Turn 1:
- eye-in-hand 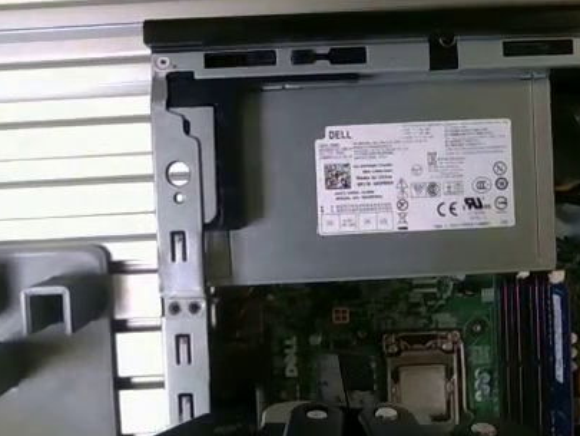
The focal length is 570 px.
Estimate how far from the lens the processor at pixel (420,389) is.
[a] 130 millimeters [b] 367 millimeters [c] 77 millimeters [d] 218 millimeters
[b] 367 millimeters
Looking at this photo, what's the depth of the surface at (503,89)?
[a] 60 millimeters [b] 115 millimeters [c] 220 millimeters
[c] 220 millimeters
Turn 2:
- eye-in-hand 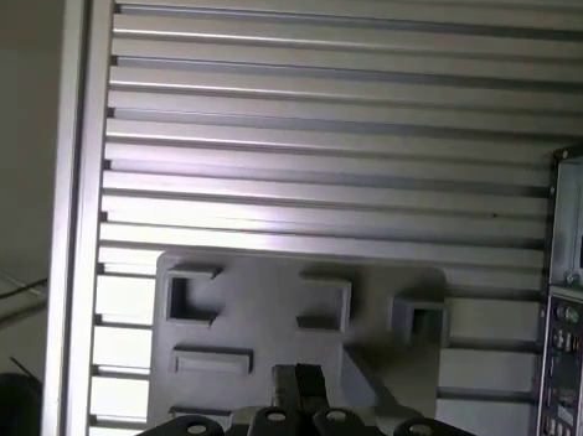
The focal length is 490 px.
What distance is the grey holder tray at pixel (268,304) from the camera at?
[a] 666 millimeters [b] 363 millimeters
[b] 363 millimeters
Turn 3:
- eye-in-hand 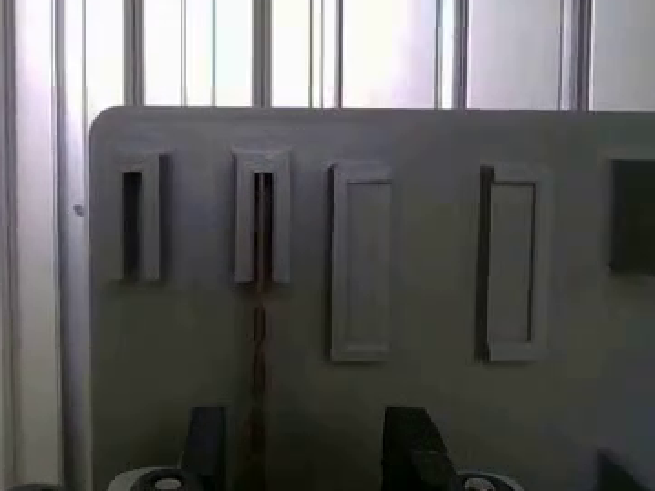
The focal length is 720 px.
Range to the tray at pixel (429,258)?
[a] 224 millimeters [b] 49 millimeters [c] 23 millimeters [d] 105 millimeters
[a] 224 millimeters
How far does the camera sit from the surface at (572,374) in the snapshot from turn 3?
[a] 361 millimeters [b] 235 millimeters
[b] 235 millimeters
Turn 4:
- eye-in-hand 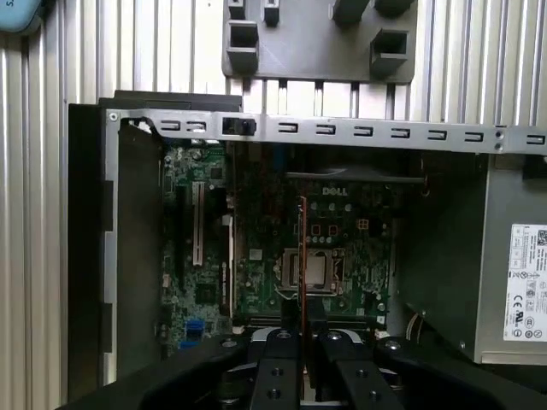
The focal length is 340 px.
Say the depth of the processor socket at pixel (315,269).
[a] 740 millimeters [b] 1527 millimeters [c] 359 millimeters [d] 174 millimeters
[c] 359 millimeters
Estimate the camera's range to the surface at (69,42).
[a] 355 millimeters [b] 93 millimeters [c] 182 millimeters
[a] 355 millimeters
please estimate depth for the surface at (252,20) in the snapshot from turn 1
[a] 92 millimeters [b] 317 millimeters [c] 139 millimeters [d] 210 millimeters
[d] 210 millimeters
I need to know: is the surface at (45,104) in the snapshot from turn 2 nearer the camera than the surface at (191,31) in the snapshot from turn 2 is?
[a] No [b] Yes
[a] No
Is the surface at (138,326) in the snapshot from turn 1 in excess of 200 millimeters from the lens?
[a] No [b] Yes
[b] Yes
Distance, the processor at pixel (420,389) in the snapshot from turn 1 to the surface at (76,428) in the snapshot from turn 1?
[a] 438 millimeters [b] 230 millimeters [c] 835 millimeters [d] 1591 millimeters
[b] 230 millimeters
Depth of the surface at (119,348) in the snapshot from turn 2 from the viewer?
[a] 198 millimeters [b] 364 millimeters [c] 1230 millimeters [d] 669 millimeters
[b] 364 millimeters
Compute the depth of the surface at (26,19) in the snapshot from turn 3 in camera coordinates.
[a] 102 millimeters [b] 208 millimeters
[b] 208 millimeters
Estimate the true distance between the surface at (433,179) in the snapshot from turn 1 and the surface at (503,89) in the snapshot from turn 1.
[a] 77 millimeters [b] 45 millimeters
[b] 45 millimeters
